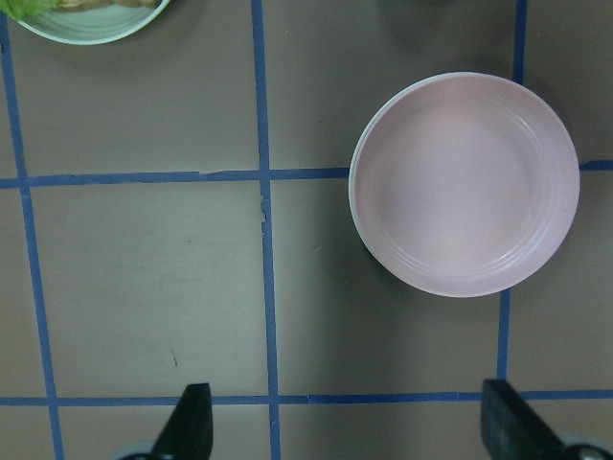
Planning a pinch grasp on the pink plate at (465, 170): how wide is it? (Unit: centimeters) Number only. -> 20.4
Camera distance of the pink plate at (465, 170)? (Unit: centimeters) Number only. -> 42.9
